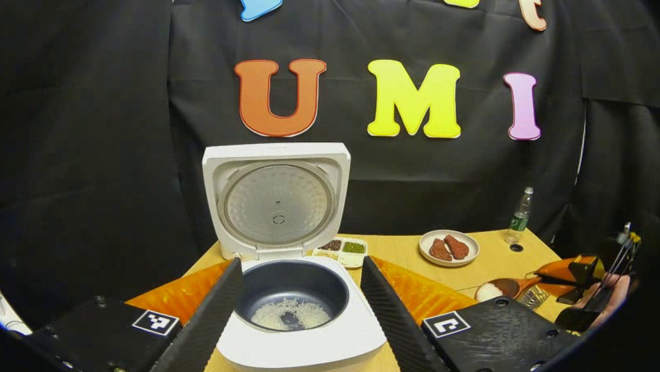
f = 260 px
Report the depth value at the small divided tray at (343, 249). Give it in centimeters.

73.8

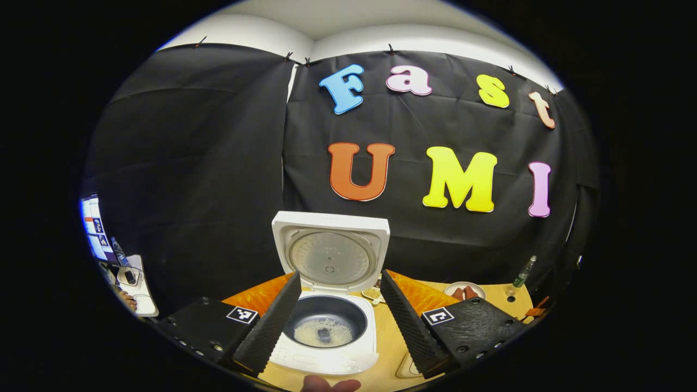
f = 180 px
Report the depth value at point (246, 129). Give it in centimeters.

65.9

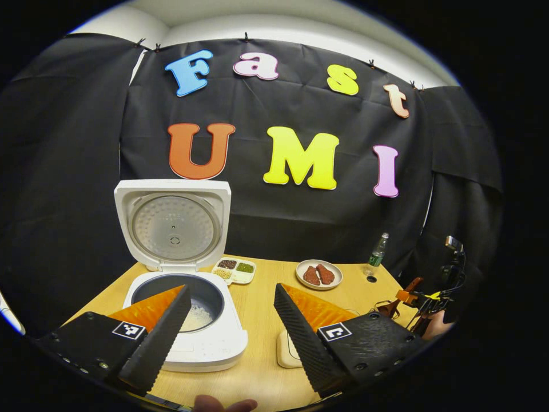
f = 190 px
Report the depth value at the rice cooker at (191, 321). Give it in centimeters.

30.5

